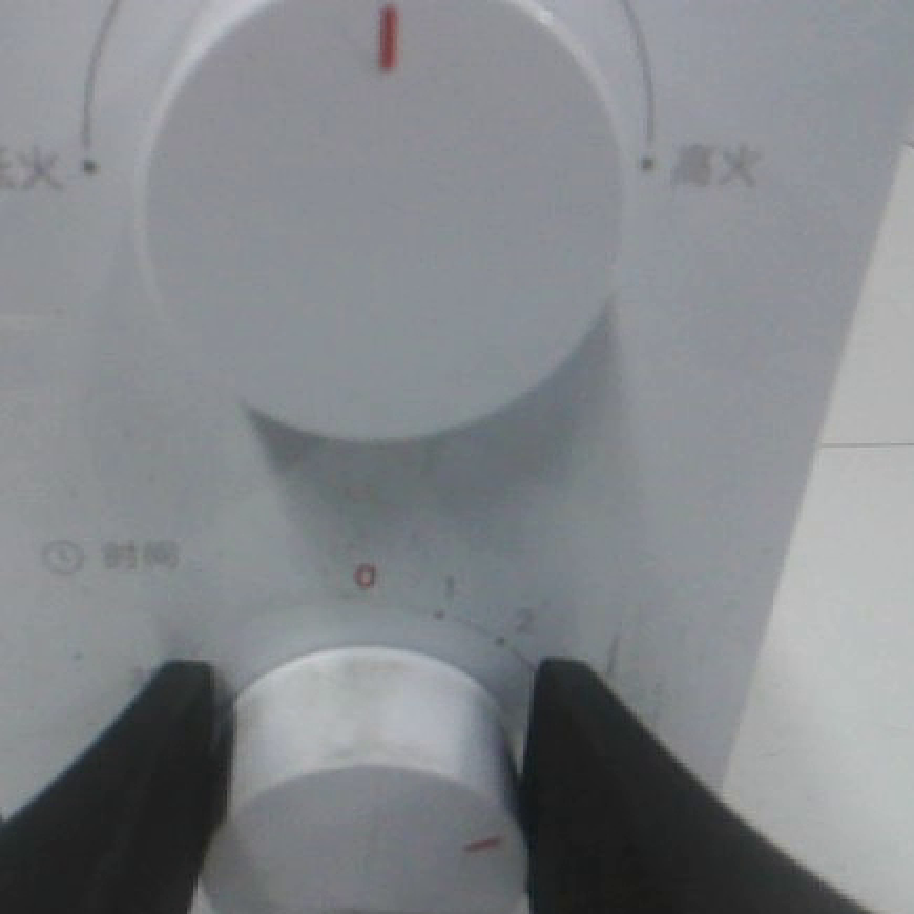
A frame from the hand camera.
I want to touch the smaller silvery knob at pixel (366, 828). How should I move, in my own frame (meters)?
Head 0.001 m left, 0.003 m down and 0.012 m back.
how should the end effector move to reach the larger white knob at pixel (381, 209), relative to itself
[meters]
0.000 m right, 0.062 m up and 0.024 m back, relative to the hand.
